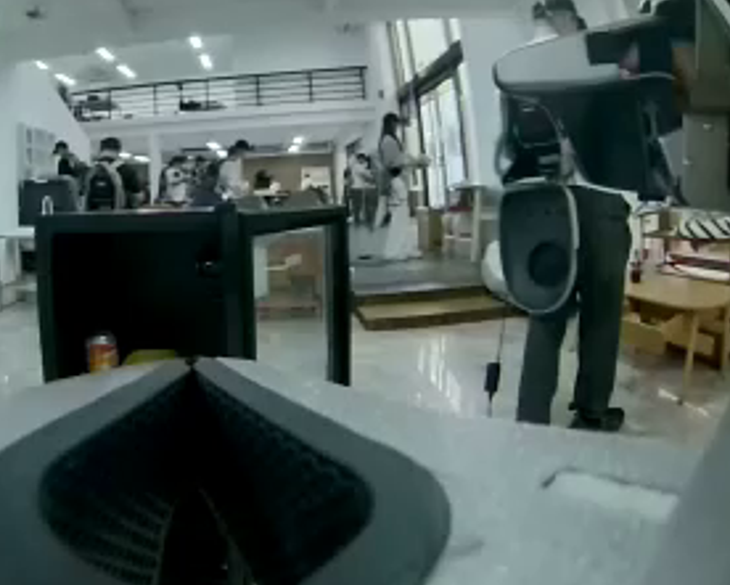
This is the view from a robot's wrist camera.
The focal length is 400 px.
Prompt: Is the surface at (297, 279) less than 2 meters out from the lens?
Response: Yes.

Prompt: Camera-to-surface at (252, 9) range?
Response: 3.03 meters.

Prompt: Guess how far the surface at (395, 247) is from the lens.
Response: 4.71 meters.

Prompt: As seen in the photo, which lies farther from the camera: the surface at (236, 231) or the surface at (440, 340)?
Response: The surface at (440, 340).

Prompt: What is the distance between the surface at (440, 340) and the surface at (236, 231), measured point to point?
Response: 2.70 meters.

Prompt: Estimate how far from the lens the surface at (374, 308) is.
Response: 3.62 meters.

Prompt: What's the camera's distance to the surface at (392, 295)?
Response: 3.72 meters.

